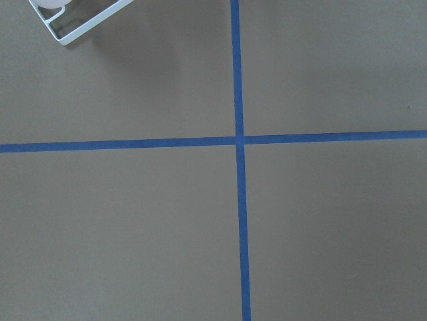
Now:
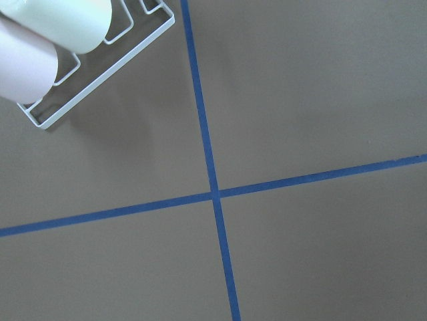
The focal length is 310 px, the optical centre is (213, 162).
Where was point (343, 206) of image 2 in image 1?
[371, 170]
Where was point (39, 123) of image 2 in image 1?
[58, 37]
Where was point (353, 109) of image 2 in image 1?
[399, 69]
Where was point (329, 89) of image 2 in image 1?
[378, 43]
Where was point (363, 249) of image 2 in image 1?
[384, 216]
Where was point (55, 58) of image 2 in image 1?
out of view
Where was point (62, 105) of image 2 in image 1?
[85, 20]
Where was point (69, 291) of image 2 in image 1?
[76, 218]
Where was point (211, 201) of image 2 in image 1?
[234, 146]
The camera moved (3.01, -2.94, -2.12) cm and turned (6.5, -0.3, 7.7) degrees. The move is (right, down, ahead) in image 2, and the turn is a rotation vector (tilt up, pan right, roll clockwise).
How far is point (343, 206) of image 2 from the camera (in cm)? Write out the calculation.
Same point in image 1: (371, 170)
Lens distortion: small
Corrected for the turn = (371, 170) rotated by (-6.5, 0.3, -7.7) degrees = (376, 184)
Shift in x = 376 - 343 = 33 px
Pixels from centre = 376 - 213 = 163 px
Depth = (focal length * move right - pixels from centre * move ahead) / shift = (310 * 3.01 - 163 * (-2.12)) / 33 = (933.1 - (-345.56)) / 33 = 1278.66 / 33 = 38.7 cm
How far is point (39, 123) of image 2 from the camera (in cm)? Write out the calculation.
Same point in image 1: (58, 37)
Lens distortion: small
Corrected for the turn = (58, 37) rotated by (-6.5, 0.3, -7.7) degrees = (53, 97)
Shift in y = 97 - 123 = -26 px
Pixels from centre = 97 - 162 = -65 px
Depth = (focal length * move down - pixels from centre * move ahead) / shift = (310 * (-2.94) - (-65) * (-2.12)) / (-26) = (-911.4 - 137.8) / (-26) = -1049.2 / (-26) = 40.4 cm
